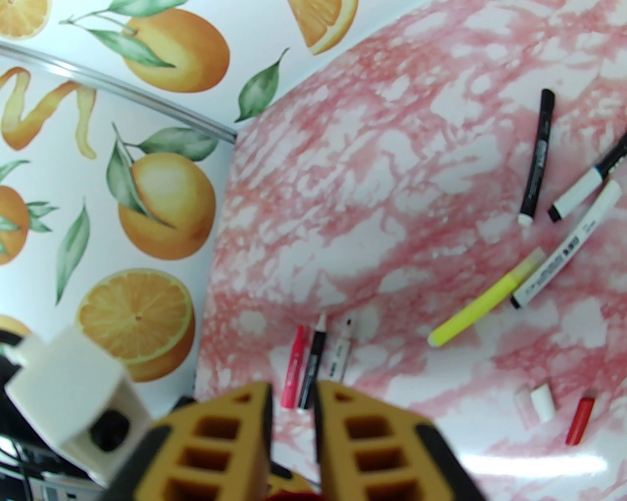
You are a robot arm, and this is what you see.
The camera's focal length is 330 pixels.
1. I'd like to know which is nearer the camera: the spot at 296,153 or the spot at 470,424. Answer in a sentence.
The spot at 470,424 is closest.
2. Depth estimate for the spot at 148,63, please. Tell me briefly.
636 mm or so.
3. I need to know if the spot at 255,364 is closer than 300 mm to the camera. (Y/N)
N
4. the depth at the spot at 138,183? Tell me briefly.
730 mm.
